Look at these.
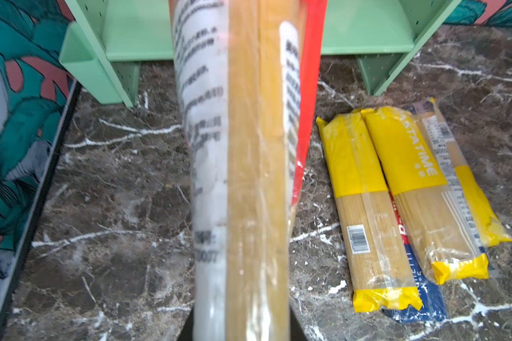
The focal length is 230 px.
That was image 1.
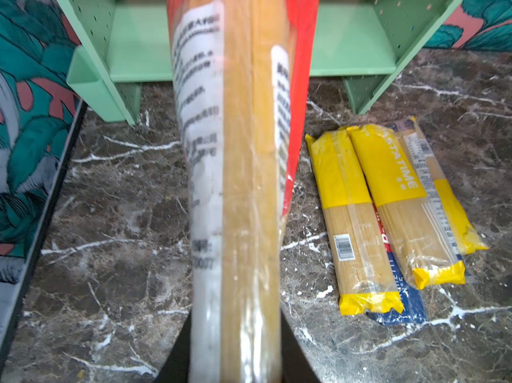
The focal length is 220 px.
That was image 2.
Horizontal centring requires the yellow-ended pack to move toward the left.
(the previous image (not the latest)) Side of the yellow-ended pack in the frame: right.
